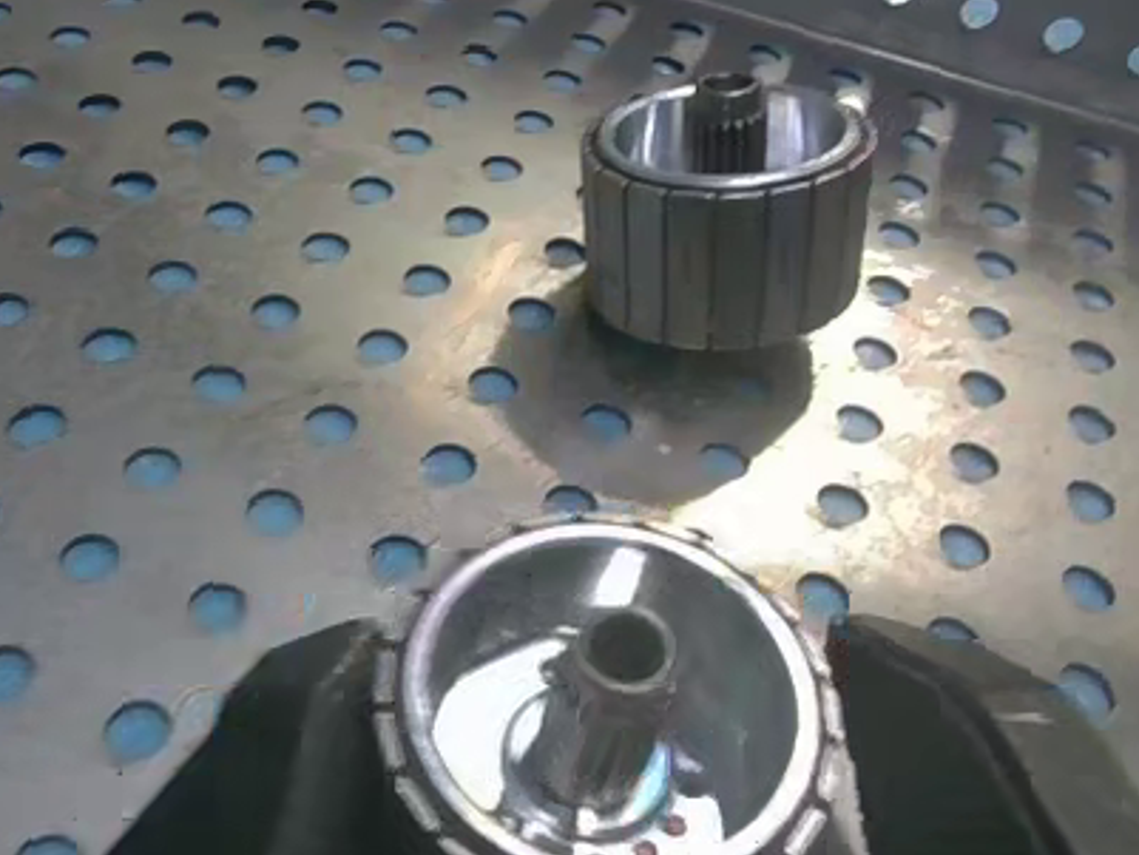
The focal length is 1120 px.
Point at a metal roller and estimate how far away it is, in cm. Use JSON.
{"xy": [722, 180], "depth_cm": 13.3}
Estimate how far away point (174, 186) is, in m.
0.160
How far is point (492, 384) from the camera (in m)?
0.145
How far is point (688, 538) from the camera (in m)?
0.118
